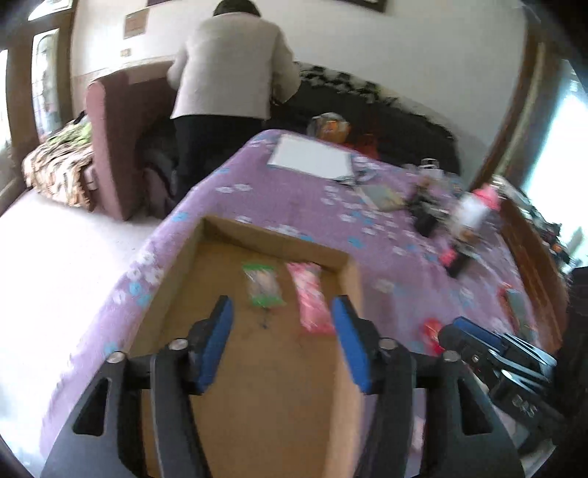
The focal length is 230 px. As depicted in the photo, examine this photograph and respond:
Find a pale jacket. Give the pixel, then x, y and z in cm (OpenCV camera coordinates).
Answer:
(232, 66), at (-17.7, -60.2, 59.5)

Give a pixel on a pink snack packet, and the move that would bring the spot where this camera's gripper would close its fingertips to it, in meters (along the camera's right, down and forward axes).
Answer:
[309, 298], offset (0.030, 0.029, 0.118)

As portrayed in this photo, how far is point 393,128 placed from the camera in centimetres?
122.1

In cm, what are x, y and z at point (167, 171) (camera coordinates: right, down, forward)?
(-63.3, -37.9, 107.7)

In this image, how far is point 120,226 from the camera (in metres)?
1.164

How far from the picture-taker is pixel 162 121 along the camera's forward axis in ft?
3.619

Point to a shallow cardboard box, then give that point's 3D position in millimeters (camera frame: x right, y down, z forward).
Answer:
(272, 239), at (-14, -3, 284)

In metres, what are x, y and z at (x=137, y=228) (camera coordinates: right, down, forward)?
(-0.901, -0.082, 1.198)

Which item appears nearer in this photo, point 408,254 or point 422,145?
point 408,254

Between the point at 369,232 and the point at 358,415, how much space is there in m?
0.304

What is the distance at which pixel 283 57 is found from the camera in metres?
0.658

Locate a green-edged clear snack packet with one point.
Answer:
[262, 284]

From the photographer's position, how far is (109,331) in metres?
0.175

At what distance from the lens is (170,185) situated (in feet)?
3.715

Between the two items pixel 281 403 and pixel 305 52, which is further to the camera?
pixel 305 52

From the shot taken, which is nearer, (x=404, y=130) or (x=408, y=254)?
(x=408, y=254)

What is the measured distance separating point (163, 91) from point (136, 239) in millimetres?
899

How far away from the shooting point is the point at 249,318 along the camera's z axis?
234mm

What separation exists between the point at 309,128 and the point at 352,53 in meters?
0.776

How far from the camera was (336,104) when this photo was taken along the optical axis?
3.942ft

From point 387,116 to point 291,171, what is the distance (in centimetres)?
118.9
